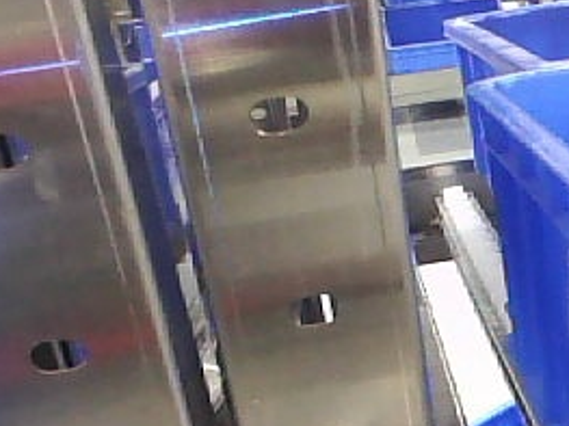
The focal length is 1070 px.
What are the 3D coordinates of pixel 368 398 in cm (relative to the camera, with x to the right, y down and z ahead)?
(2.1, 4.7, 26.6)

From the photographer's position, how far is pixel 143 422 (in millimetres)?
262

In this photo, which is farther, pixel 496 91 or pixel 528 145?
pixel 496 91

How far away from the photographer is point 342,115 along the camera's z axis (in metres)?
0.239

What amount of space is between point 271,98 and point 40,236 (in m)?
0.058

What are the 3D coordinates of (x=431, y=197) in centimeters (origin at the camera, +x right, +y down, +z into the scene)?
(14.0, -1.5, 101.4)

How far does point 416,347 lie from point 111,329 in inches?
2.88

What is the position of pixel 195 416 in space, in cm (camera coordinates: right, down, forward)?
(-2.2, 5.0, 26.5)

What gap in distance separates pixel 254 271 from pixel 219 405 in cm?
4.4

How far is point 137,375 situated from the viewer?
25.6cm

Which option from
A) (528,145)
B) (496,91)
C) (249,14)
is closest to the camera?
(249,14)

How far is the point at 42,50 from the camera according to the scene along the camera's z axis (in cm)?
22.5

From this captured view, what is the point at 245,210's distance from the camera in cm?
24.5

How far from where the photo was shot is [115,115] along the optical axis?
23.4 cm

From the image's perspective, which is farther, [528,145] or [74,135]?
[528,145]

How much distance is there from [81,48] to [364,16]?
5.9 cm

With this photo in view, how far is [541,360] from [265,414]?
31.9cm

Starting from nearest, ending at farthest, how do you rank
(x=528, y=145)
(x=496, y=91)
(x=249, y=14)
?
(x=249, y=14) → (x=528, y=145) → (x=496, y=91)

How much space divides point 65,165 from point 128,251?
0.024 metres

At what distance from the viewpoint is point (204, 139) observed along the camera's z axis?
0.784ft

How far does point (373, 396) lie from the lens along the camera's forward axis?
26.6cm

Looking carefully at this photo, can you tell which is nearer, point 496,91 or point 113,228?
point 113,228

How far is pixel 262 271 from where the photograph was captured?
25.1cm
